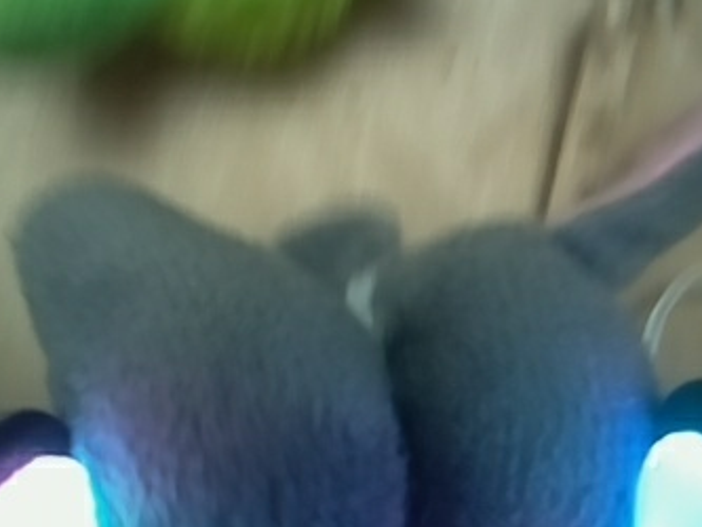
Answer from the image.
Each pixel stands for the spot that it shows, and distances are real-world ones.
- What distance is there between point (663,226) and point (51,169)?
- 3.1 inches
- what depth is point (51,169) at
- 3.4 inches
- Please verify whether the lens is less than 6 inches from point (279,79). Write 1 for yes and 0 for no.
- 1
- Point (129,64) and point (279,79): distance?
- 0.8 inches
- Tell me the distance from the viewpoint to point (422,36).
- 3.5 inches
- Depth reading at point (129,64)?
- 3.4 inches
